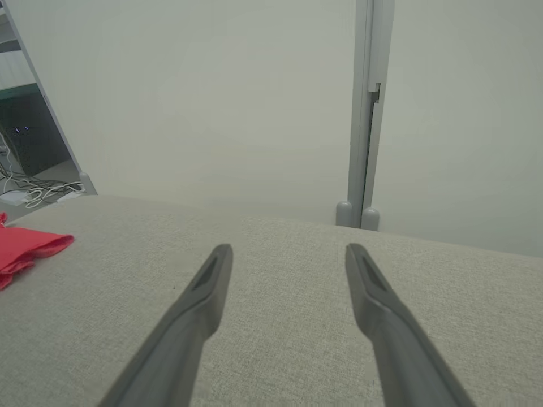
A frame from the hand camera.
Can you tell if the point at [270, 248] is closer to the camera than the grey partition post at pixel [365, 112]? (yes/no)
Yes

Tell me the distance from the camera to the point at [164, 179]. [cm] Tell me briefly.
Roughly 91.4 centimeters.

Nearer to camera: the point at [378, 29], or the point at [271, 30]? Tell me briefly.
The point at [378, 29] is nearer.

